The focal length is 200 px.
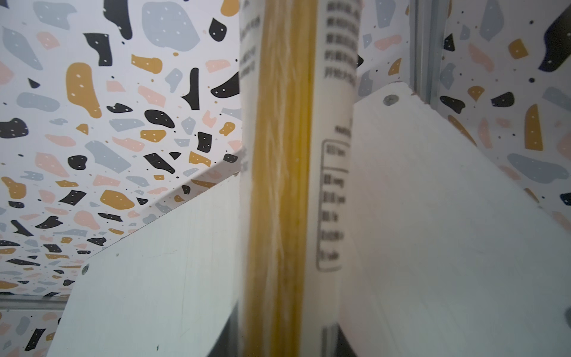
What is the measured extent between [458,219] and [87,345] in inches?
14.69

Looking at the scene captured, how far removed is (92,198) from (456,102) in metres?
0.687

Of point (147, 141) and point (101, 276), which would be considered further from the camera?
point (147, 141)

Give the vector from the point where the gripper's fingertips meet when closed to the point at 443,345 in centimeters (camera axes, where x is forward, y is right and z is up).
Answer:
(0.3, 7.9, -2.6)

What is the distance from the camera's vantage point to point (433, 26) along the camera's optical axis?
262 millimetres

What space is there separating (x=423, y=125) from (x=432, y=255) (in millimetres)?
90

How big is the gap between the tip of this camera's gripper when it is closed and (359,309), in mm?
56

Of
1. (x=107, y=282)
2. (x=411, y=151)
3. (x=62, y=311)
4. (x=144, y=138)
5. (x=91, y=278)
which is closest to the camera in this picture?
(x=411, y=151)

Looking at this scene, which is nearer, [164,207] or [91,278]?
[91,278]

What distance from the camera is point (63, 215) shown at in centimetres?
43.1

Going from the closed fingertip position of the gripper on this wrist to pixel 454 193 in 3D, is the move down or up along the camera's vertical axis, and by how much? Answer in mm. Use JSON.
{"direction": "up", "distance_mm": 41}

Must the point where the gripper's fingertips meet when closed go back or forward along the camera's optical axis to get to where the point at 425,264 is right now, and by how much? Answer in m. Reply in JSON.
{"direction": "forward", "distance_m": 0.020}

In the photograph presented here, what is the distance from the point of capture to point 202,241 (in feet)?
0.699

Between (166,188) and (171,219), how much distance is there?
211mm

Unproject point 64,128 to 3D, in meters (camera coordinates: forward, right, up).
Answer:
(0.303, -0.328, 0.069)

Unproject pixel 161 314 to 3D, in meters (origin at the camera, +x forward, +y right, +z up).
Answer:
(0.195, -0.116, -0.124)

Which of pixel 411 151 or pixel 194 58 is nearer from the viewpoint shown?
pixel 411 151

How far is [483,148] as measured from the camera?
0.302m

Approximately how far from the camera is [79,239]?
1.627 ft

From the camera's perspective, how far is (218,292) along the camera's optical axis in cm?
17.4

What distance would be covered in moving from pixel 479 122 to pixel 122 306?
0.516m

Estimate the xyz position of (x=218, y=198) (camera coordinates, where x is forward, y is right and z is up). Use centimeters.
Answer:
(23.1, -7.2, -2.3)

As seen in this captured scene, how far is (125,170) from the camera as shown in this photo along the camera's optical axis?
0.380 m

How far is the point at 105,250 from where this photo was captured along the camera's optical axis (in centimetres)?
30.1

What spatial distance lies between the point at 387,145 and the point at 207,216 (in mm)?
191

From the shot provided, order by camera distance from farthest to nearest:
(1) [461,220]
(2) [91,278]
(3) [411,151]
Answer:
(2) [91,278], (3) [411,151], (1) [461,220]

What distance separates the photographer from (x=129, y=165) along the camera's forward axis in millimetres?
373
